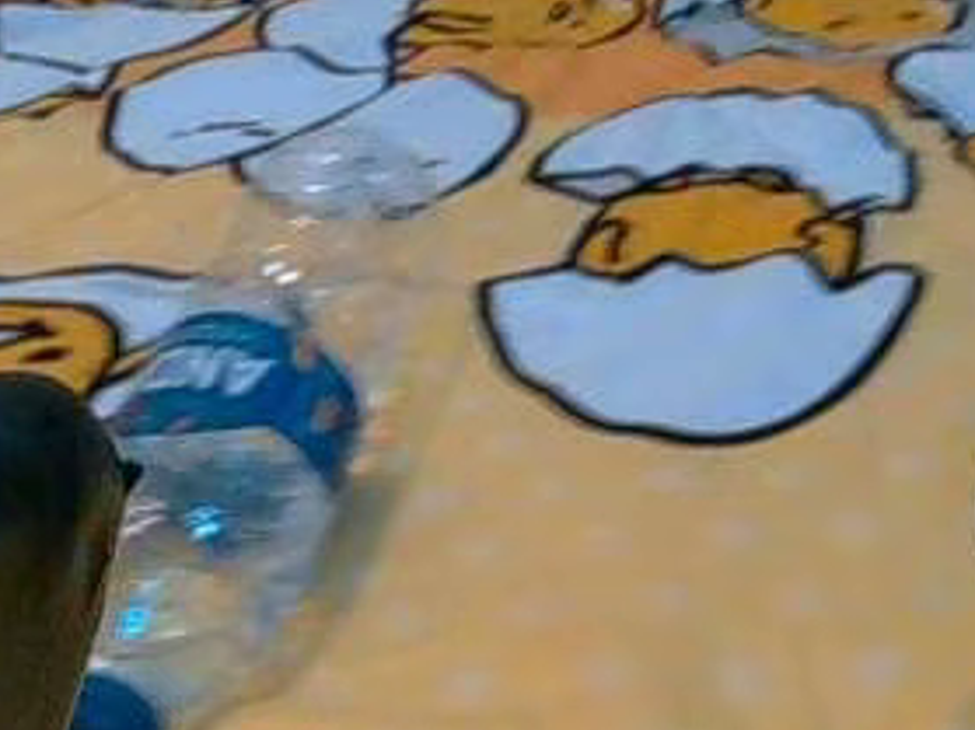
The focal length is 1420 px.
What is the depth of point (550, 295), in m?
0.44
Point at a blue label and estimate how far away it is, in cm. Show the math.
Location: (228, 368)
Opposite edges: (152, 366), (359, 418)
Size in the image = √((359 − 152)² + (418 − 366)²) = 213 px
Physical size ≈ 5.1 cm
Depth = focal length × physical size / size in the image = 1420 × 5.1 / 213 = 34.0 cm
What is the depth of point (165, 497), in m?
0.33
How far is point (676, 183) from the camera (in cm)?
51.1
